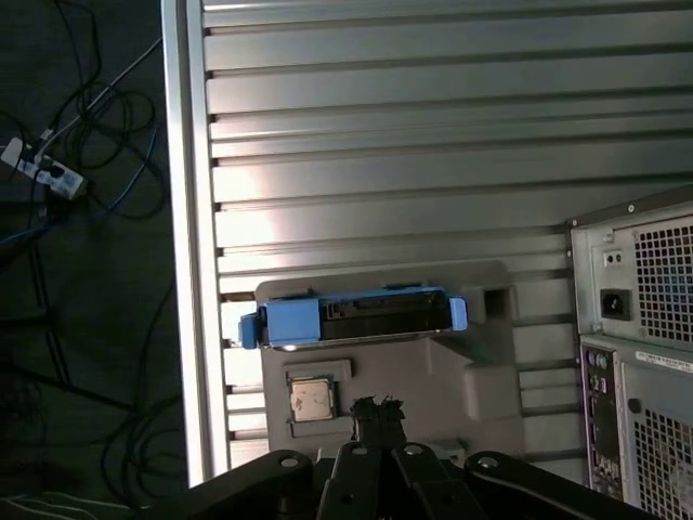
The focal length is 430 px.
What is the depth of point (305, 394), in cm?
34.8
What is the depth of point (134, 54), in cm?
116.8
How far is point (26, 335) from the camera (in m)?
1.121
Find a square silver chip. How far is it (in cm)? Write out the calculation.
Position in the image: (311, 392)
Endpoints: (290, 400), (332, 398)
Apparent size = sqrt((332 - 290)**2 + (400 - 398)**2) = 42 px
Real size ~ 3.4 cm
Distance from the camera = focal length * real size / apparent size = 430 * 3.4 / 42 = 34.8 cm
